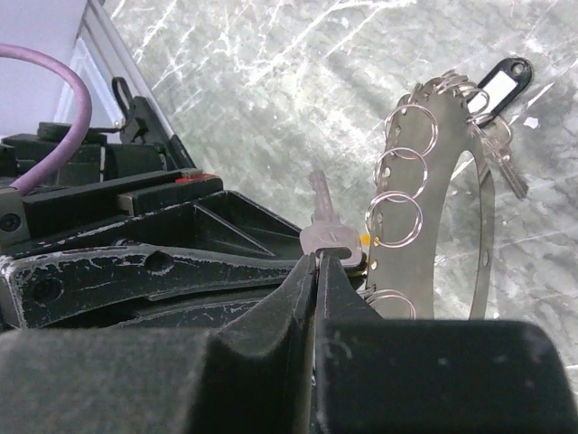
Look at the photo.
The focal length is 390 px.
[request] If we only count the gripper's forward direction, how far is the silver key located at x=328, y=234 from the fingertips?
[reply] 21 mm
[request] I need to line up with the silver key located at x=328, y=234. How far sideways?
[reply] right 2 mm
